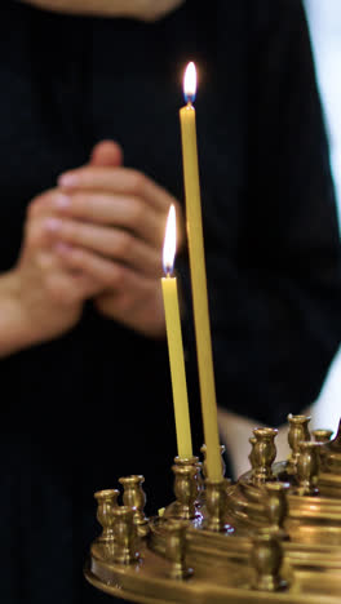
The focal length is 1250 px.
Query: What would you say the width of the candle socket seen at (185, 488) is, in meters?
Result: about 0.012 meters
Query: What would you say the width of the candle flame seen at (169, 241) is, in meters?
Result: about 0.006 meters
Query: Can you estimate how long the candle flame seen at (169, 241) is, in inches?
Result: about 1.4 inches
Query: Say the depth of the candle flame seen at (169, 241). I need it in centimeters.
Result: about 61.7 centimeters
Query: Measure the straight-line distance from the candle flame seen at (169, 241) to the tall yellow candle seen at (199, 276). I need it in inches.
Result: about 2.8 inches
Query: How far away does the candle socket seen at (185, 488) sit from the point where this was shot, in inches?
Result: about 23.4 inches
